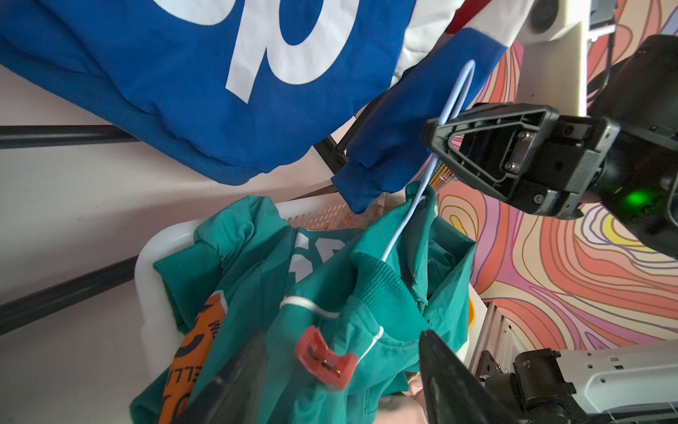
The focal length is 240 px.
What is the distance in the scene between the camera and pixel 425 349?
89 mm

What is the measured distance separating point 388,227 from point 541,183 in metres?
0.117

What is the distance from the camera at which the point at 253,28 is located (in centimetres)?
17.2

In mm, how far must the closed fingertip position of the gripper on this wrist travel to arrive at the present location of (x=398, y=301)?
68

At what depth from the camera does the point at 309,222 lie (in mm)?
312

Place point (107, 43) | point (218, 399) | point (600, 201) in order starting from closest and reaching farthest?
point (218, 399), point (107, 43), point (600, 201)

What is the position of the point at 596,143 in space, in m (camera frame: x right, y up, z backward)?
(0.171, 0.040, -0.158)

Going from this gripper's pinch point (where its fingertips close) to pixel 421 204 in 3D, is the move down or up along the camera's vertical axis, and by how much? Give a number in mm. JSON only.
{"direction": "up", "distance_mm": 54}

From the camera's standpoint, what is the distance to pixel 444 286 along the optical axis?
253 millimetres

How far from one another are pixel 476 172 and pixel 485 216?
0.583m

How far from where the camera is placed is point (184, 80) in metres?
0.180

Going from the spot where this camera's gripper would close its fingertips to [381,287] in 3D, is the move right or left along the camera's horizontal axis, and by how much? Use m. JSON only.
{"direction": "right", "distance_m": 0.026}

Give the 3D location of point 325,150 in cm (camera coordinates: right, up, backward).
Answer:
(-3.5, 13.1, -56.7)

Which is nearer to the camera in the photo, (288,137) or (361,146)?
(288,137)

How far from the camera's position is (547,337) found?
2.085ft

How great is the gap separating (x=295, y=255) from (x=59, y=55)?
200mm

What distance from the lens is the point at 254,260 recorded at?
0.197 m

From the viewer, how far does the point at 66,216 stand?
0.755 feet

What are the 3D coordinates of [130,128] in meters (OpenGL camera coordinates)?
(-0.184, 0.066, -0.208)

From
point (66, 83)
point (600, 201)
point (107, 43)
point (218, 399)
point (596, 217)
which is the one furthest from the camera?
point (596, 217)

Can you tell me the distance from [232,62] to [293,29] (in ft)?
0.174

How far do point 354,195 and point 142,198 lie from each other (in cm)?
24.9

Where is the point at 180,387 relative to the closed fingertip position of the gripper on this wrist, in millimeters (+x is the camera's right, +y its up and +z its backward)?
(-80, -34, -24)

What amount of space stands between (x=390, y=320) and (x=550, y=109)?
0.177m

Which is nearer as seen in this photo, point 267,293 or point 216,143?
point 267,293

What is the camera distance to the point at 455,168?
18.1 cm

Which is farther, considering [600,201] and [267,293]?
[600,201]
